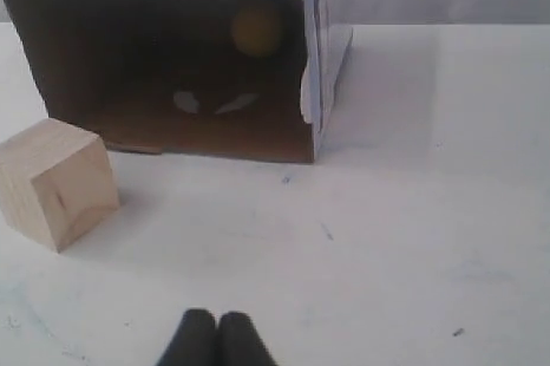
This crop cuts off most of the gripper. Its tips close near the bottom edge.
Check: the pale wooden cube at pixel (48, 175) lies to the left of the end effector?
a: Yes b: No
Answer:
a
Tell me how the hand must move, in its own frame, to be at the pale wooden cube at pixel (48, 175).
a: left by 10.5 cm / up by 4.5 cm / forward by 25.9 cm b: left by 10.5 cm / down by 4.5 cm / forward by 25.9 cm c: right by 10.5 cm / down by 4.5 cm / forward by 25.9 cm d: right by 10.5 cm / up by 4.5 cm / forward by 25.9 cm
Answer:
b
